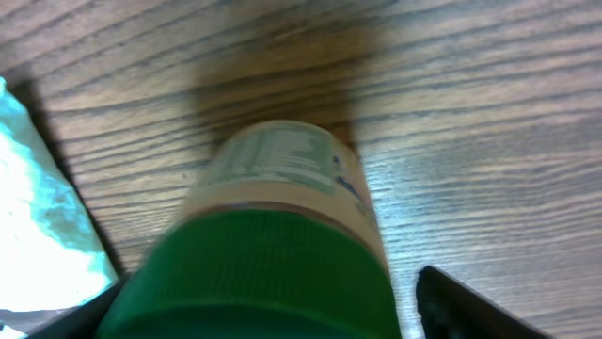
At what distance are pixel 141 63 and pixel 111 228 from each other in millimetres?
88

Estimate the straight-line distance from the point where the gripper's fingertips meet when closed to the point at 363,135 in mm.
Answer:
61

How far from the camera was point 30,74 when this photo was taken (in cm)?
12.0

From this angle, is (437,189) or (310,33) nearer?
(310,33)

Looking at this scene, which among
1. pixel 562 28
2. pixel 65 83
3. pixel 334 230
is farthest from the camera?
pixel 65 83

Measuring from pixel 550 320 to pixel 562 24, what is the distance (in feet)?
0.500

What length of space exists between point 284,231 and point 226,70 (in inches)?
2.89

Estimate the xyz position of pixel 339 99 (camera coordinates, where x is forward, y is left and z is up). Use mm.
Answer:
(116, -15, 26)

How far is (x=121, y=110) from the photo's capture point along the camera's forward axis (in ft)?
0.408

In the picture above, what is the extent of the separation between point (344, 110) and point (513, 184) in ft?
0.257

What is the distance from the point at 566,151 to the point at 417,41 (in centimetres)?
7.6

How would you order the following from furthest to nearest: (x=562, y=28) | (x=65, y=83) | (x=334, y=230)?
(x=65, y=83), (x=562, y=28), (x=334, y=230)

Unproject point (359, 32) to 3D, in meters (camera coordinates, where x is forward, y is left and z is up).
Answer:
(0.105, -0.021, 0.047)

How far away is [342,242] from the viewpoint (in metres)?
0.069

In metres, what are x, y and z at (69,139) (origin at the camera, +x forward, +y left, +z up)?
(0.132, 0.100, 0.012)

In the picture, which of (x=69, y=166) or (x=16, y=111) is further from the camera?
(x=69, y=166)

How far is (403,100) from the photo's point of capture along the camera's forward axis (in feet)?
0.375

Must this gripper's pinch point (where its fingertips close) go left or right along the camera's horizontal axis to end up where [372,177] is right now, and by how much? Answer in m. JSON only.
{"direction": "right", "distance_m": 0.032}

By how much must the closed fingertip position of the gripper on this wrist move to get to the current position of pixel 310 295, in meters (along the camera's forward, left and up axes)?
(-0.039, -0.002, 0.012)

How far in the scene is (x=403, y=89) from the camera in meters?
0.113

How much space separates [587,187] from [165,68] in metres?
0.177

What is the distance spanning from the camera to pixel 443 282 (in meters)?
0.078

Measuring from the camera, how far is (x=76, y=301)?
0.151 meters

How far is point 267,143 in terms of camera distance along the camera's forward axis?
0.102 m

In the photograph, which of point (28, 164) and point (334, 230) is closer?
point (334, 230)

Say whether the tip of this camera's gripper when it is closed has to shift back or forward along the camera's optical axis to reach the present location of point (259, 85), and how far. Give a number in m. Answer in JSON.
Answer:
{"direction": "forward", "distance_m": 0.021}

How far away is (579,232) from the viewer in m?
0.136
